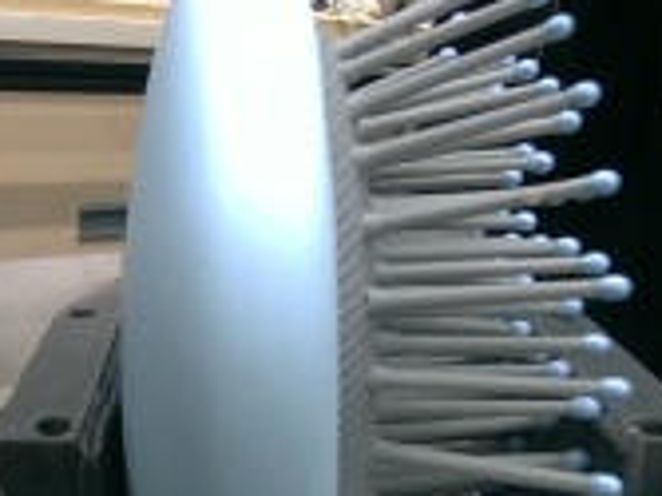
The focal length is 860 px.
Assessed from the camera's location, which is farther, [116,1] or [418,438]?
[116,1]

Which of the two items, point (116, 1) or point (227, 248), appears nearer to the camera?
point (227, 248)

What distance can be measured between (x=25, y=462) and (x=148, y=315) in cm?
1.8

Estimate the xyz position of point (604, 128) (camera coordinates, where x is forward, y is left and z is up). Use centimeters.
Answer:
(142.7, -42.2, 18.3)

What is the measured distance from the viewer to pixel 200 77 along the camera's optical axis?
0.251 ft

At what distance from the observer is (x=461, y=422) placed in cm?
8.8

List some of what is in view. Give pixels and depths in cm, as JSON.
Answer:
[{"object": "hairbrush", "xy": [239, 430], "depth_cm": 6.8}]

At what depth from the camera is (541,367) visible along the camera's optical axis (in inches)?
3.58

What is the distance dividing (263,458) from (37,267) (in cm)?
210.3

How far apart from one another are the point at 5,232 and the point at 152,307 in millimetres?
1346

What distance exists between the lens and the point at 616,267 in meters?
1.48

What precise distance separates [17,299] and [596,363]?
76.36 inches

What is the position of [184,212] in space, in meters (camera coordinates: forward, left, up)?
(0.072, 0.012, 0.003)

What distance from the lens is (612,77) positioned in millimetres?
1398

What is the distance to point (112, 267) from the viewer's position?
2133 mm

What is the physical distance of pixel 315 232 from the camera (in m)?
0.07

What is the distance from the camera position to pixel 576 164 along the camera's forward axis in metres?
1.46
